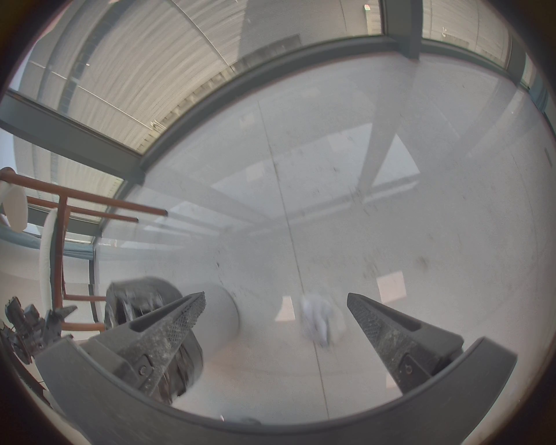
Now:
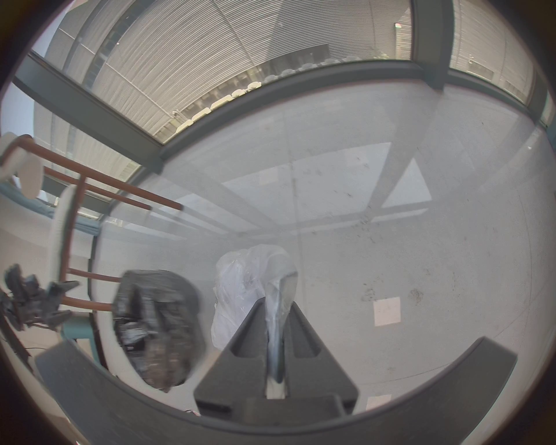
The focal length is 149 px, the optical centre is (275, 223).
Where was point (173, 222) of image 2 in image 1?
[161, 231]
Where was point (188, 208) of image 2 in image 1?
[174, 214]
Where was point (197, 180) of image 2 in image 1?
[179, 185]
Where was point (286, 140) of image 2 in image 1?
[264, 127]
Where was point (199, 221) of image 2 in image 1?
[187, 225]
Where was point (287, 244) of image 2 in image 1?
[279, 234]
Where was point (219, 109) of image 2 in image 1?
[193, 109]
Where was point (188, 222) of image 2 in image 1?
[176, 228]
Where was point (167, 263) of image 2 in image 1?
[162, 274]
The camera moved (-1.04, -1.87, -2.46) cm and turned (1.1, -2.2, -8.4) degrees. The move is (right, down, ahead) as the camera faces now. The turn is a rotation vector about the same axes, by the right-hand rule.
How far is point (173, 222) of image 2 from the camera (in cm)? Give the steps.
In image 1: (161, 231)
Lens distortion: too large to triangulate
Depth by eye ≈ 57.2 cm
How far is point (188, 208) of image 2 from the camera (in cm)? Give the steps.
In image 1: (174, 214)
Lens distortion: too large to triangulate
Depth by eye ≈ 55.1 cm
